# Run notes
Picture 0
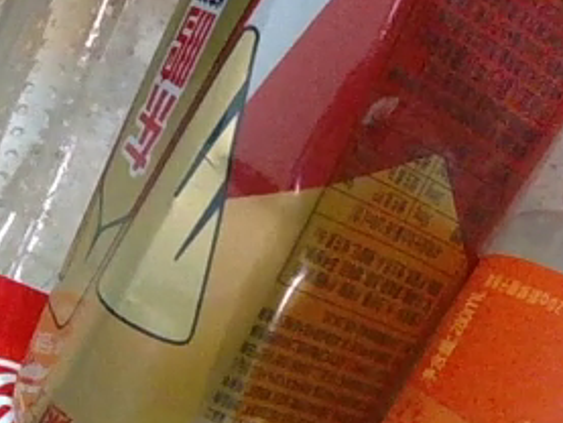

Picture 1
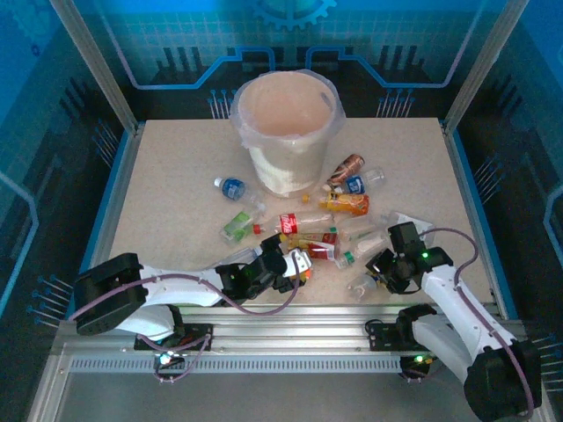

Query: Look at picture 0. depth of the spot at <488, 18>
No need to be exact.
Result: Looks like 12 cm.
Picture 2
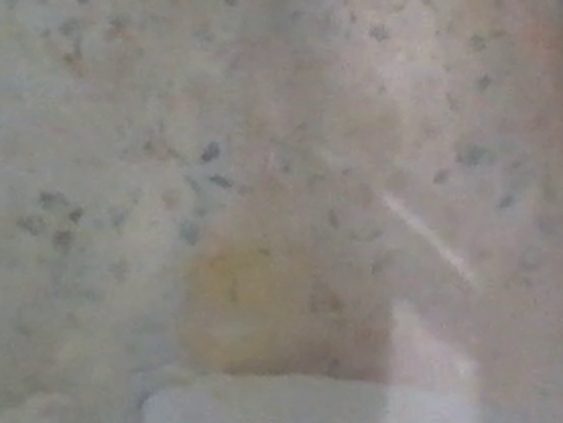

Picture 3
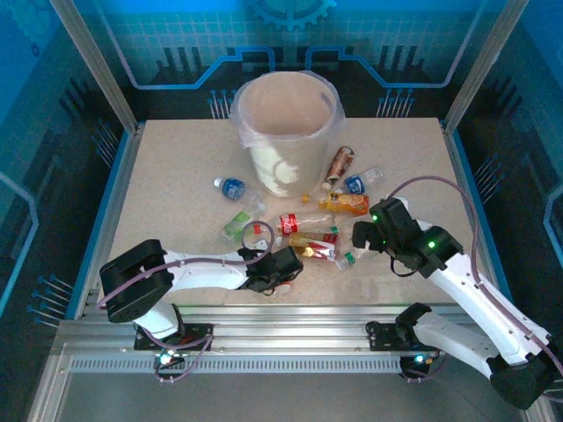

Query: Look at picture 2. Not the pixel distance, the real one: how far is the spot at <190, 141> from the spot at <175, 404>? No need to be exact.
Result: About 3 cm.
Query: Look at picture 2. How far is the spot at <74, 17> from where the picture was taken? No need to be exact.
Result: 8 cm or so.
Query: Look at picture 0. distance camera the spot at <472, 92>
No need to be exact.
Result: About 12 cm from the camera.
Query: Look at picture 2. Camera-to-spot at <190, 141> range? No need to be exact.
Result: Looks like 8 cm.
